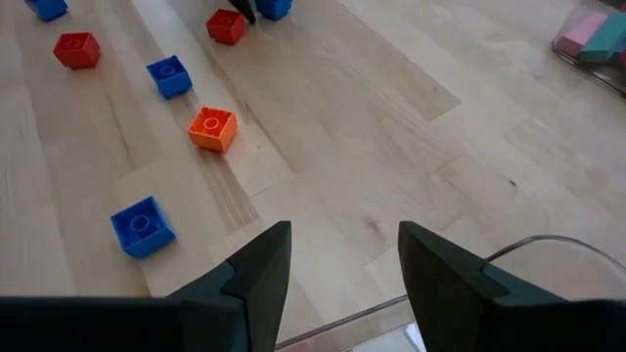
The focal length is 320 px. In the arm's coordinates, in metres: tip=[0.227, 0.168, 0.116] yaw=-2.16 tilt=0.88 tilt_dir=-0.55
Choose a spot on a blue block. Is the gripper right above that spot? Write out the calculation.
Blue block: at (144, 233)
Where the gripper would land: (338, 297)
Gap right in the picture: about -0.139 m
Gap up in the picture: about 0.041 m
Picture right, in the arm's axes = (cos(yaw), sin(yaw)) = (cos(-2.16), sin(-2.16)) = (-0.556, -0.831)
Picture up, in the arm's axes = (-sin(yaw), cos(yaw)) = (0.831, -0.556)
Move = gap right * picture right + gap up * picture up = -0.139 * (-0.556, -0.831) + 0.041 * (0.831, -0.556) = (0.111, 0.093) m
New position = tip + move = (0.227, 0.168) + (0.111, 0.093) = (0.338, 0.261) m
Distance to move = sqrt(0.111^2 + 0.093^2) = 0.145 m
Lined up (within 0.02 m)? 0.145 >= 0.02, so no
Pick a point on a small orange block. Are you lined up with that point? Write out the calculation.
Small orange block: at (211, 130)
Where the gripper would land: (338, 297)
Gap right in the picture: about -0.107 m
Gap up in the picture: about 0.137 m
Picture right, in the arm's axes = (cos(yaw), sin(yaw)) = (cos(-2.16), sin(-2.16)) = (-0.556, -0.831)
Picture up, in the arm's axes = (-sin(yaw), cos(yaw)) = (0.831, -0.556)
Move = gap right * picture right + gap up * picture up = -0.107 * (-0.556, -0.831) + 0.137 * (0.831, -0.556) = (0.173, 0.013) m
New position = tip + move = (0.227, 0.168) + (0.173, 0.013) = (0.400, 0.181) m
Distance to move = sqrt(0.173^2 + 0.013^2) = 0.173 m
Lined up (within 0.02 m)? 0.173 >= 0.02, so no
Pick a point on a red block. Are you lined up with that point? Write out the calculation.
Red block: at (76, 48)
Where the gripper would land: (338, 297)
Gap right in the picture: about -0.273 m
Gap up in the picture: about 0.250 m
Picture right, in the arm's axes = (cos(yaw), sin(yaw)) = (cos(-2.16), sin(-2.16)) = (-0.556, -0.831)
Picture up, in the arm's axes = (-sin(yaw), cos(yaw)) = (0.831, -0.556)
Move = gap right * picture right + gap up * picture up = -0.273 * (-0.556, -0.831) + 0.250 * (0.831, -0.556) = (0.360, 0.088) m
New position = tip + move = (0.227, 0.168) + (0.360, 0.088) = (0.587, 0.256) m
Distance to move = sqrt(0.360^2 + 0.088^2) = 0.371 m
Lined up (within 0.02 m)? 0.371 >= 0.02, so no
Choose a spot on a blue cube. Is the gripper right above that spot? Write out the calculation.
Blue cube: at (168, 72)
Where the gripper would land: (338, 297)
Gap right in the picture: about -0.167 m
Gap up in the picture: about 0.218 m
Picture right, in the arm's axes = (cos(yaw), sin(yaw)) = (cos(-2.16), sin(-2.16)) = (-0.556, -0.831)
Picture up, in the arm's axes = (-sin(yaw), cos(yaw)) = (0.831, -0.556)
Move = gap right * picture right + gap up * picture up = -0.167 * (-0.556, -0.831) + 0.218 * (0.831, -0.556) = (0.274, 0.018) m
New position = tip + move = (0.227, 0.168) + (0.274, 0.018) = (0.501, 0.186) m
Distance to move = sqrt(0.274^2 + 0.018^2) = 0.275 m
Lined up (within 0.02 m)? 0.275 >= 0.02, so no
